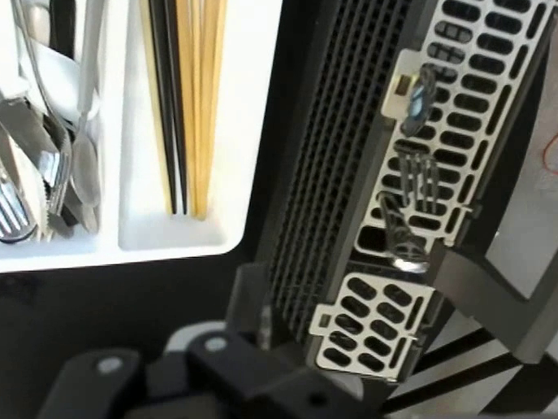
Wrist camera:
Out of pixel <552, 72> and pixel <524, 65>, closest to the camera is pixel <524, 65>.
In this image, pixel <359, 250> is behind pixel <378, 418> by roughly 32.0 cm.
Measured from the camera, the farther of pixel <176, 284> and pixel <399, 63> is pixel <176, 284>.
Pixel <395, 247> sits 39.5 cm from the camera.
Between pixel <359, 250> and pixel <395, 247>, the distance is 2.5 cm.
